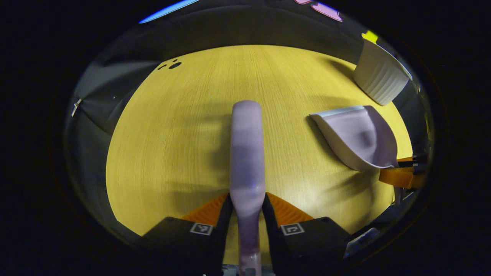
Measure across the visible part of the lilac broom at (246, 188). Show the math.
True size: about 3.4 cm
Edges: (229, 188), (265, 188)
Size in the image = 265 - 229 = 36 px
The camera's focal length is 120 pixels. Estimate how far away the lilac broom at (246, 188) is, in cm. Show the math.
Distance from the camera = focal length * true size / size in the image = 120 * 3.4 / 36 = 11.3 cm
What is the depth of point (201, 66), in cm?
28.5
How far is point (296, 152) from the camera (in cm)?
16.9
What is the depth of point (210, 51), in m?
0.338
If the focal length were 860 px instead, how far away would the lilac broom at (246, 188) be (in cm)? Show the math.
Distance from the camera = focal length * true size / size in the image = 860 * 3.4 / 36 = 81.2 cm
